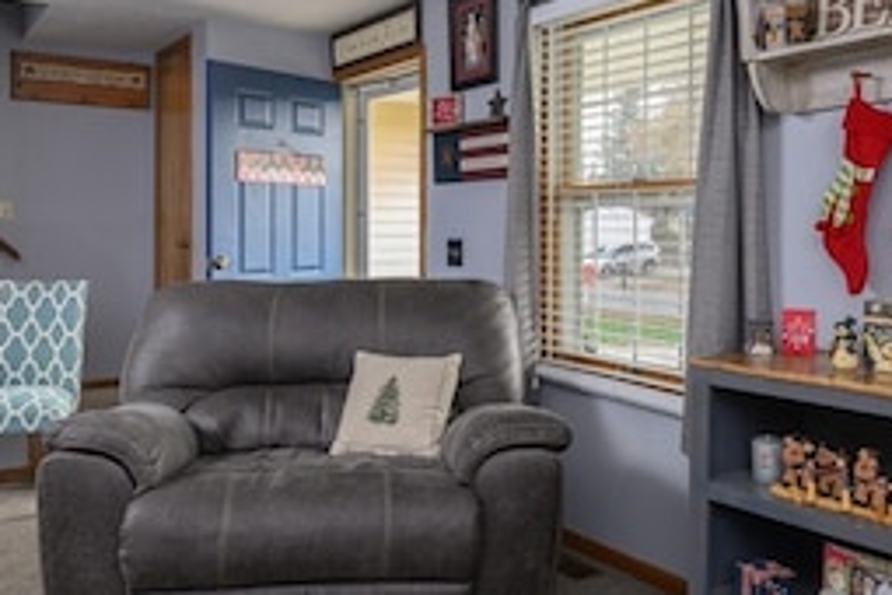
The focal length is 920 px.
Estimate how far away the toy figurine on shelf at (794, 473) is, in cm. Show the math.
Edge pixels: (796, 435), (796, 502)
Actual span ≈ 15.5 cm
Apparent span = 502 - 435 = 67 px
Depth = focal length × actual span / apparent span = 920 × 15.5 / 67 = 212.8 cm
